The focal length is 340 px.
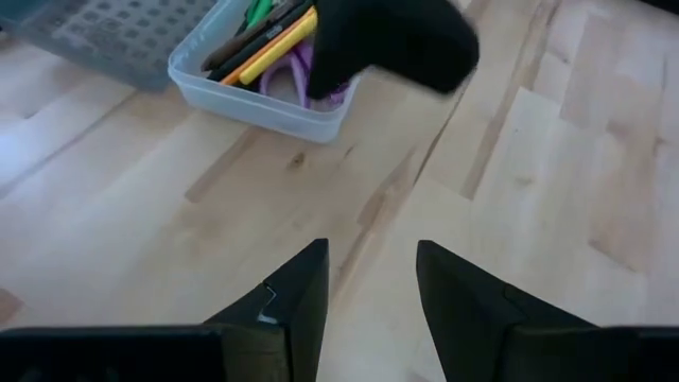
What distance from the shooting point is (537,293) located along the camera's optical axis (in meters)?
0.226

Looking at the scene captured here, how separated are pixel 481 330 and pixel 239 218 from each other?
0.186m

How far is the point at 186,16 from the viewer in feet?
1.041

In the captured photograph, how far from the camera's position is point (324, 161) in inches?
10.15

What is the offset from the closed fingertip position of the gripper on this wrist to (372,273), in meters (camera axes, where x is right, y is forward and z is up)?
(0.009, 0.109, -0.031)

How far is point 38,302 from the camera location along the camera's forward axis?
0.186 metres

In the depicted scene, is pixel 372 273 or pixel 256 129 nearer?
pixel 372 273

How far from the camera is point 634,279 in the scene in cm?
24.0

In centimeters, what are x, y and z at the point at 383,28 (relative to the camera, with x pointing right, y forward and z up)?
(1.4, 11.6, 5.6)

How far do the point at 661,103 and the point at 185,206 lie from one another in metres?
0.458

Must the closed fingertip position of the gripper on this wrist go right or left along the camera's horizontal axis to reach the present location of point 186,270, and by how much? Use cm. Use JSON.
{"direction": "left", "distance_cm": 10.4}

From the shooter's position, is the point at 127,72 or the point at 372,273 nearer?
the point at 372,273

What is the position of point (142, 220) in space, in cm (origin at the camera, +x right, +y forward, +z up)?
(-12.7, 21.7, -1.6)

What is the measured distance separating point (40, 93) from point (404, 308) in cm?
30.7

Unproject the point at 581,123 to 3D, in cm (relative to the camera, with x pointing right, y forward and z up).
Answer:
(22.4, 31.8, 6.6)

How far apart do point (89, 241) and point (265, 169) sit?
116mm

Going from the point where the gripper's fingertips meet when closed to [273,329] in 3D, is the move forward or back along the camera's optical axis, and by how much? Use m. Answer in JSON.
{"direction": "back", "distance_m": 0.055}

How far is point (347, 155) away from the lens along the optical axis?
0.264 metres

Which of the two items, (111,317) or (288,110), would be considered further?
(288,110)

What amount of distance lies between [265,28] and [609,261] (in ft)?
1.073

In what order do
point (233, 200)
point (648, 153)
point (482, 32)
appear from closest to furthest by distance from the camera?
1. point (233, 200)
2. point (648, 153)
3. point (482, 32)

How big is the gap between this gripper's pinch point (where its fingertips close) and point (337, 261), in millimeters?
114

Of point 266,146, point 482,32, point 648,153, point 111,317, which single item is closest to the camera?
point 111,317

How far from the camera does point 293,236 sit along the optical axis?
225 millimetres

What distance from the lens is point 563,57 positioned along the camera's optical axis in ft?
1.208

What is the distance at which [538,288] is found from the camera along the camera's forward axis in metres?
0.228

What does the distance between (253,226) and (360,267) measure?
75mm
